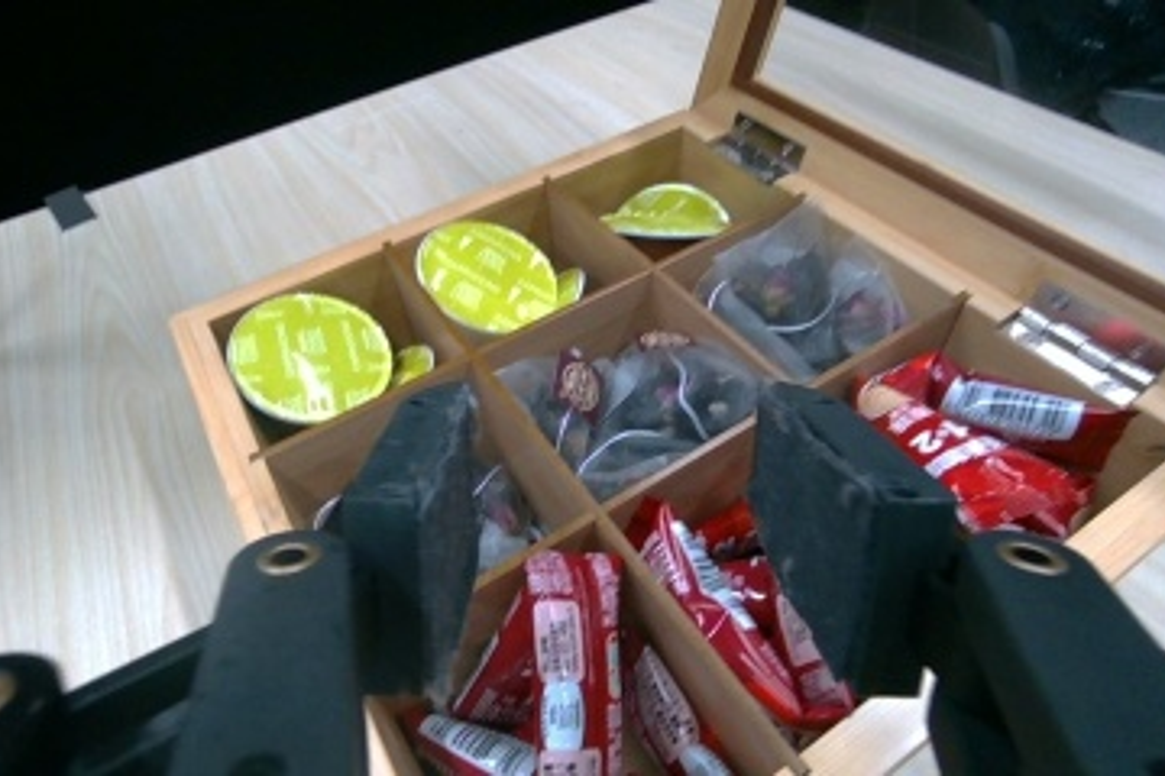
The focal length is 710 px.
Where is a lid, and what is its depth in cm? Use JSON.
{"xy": [309, 350], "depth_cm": 23.7}
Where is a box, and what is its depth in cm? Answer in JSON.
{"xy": [1008, 286], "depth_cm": 21.7}
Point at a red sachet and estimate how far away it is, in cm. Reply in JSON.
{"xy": [1069, 428], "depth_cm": 19.2}
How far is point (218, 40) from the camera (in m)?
0.893
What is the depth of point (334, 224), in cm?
40.1
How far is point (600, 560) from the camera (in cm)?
16.8
